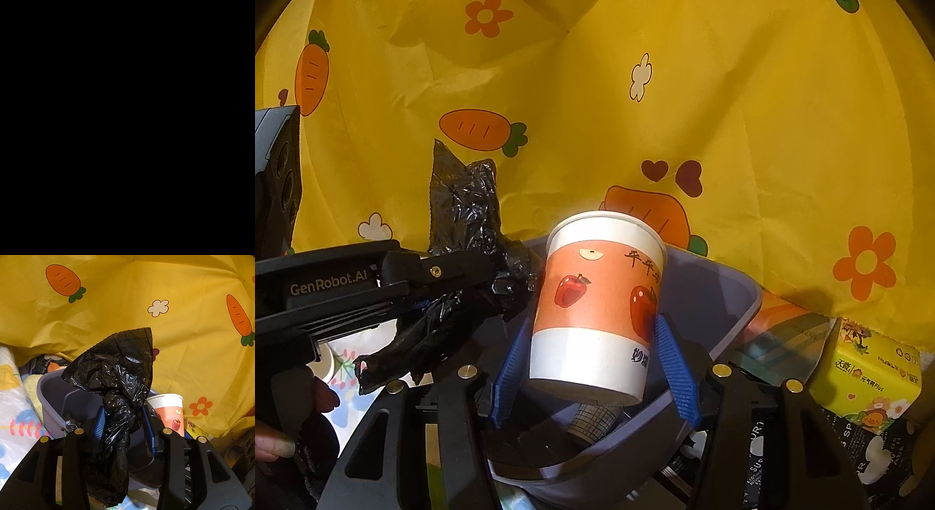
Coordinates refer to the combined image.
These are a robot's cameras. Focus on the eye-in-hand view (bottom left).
Operator: What is the distance between the camera and the crumpled black plastic bag near (117, 392)? In mm, please.
Robot: approx. 113 millimetres
Operator: How far away does pixel (192, 341) sit from the point where this was shot? In mm, please.
Robot: approx. 303 millimetres
Operator: Which is the more faraway one, pixel (214, 405) or pixel (115, 445)?
Robot: pixel (214, 405)
